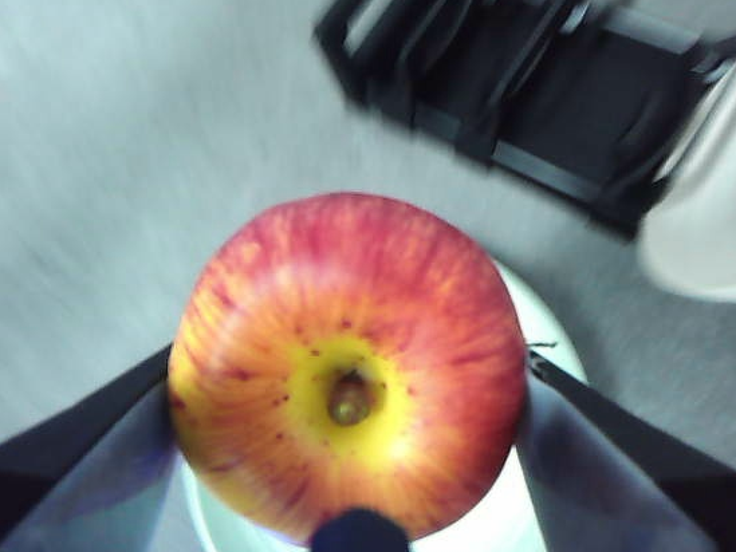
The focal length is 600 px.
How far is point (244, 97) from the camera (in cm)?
41.0
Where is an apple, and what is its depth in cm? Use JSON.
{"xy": [347, 362], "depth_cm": 10.1}
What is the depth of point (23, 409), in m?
0.372
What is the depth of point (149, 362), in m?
0.114
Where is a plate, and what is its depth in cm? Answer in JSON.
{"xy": [499, 529], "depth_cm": 28.2}
